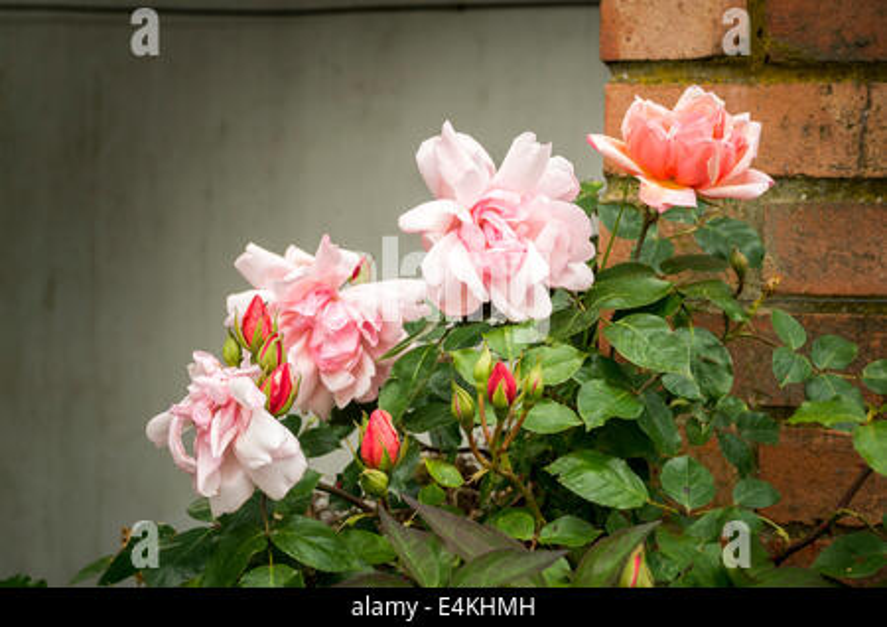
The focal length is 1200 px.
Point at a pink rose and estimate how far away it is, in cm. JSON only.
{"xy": [499, 227], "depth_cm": 66.7}
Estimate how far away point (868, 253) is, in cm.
82.2
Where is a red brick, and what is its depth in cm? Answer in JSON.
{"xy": [789, 123], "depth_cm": 82.7}
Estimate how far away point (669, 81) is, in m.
0.846
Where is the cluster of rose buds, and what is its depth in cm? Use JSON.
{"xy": [263, 355], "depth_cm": 66.9}
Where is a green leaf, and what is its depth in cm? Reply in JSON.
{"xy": [462, 531], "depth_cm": 57.3}
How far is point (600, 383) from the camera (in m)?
0.681
